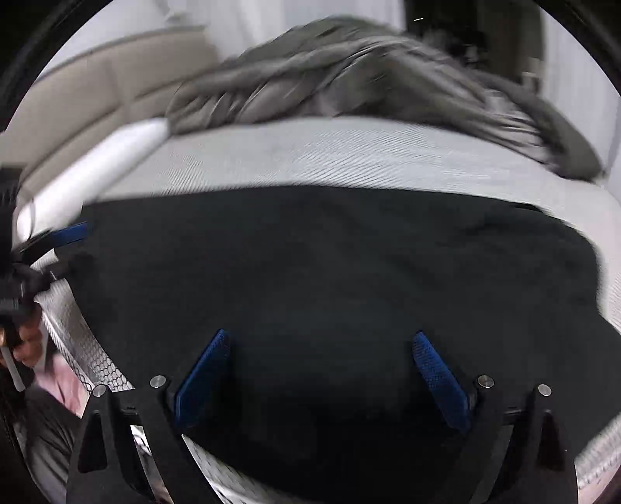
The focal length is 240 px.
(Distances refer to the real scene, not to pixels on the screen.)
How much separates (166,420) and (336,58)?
70.7 centimetres

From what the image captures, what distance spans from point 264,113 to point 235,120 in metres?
0.100

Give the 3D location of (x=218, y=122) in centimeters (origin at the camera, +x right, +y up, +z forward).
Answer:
(-32.0, 45.5, 62.9)

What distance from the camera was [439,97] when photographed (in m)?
0.444

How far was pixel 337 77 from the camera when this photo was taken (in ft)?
1.661

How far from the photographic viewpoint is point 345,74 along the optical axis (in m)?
0.496

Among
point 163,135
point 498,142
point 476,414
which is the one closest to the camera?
point 476,414

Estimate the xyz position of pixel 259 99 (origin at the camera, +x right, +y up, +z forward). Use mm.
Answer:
(-167, 474, 561)

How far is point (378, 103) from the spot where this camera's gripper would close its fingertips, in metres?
0.685

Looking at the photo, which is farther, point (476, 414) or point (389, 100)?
point (389, 100)

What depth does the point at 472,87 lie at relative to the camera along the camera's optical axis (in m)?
0.412

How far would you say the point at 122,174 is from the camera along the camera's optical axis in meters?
0.565

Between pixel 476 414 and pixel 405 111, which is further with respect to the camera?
pixel 405 111

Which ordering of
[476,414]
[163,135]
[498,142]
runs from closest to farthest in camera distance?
1. [476,414]
2. [498,142]
3. [163,135]

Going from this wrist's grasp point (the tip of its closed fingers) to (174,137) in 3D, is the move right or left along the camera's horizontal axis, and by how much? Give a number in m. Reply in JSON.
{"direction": "left", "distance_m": 0.540}

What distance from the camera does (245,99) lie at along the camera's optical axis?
56.4 cm

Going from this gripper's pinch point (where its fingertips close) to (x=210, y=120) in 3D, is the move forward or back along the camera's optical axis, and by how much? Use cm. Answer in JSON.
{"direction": "forward", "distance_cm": 49.2}

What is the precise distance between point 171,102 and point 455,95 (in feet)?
2.877

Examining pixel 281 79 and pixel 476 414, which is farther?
pixel 281 79

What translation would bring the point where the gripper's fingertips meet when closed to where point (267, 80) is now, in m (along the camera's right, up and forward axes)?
(-0.142, 0.551, 0.388)

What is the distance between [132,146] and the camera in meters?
0.598

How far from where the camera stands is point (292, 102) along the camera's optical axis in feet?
1.917

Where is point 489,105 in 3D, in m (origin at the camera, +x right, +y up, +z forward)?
(0.473, 0.435, 0.418)

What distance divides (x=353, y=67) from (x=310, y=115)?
0.202m

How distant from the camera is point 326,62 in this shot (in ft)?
1.511

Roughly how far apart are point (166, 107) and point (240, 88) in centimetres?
32.0

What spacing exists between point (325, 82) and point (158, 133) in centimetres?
64.8
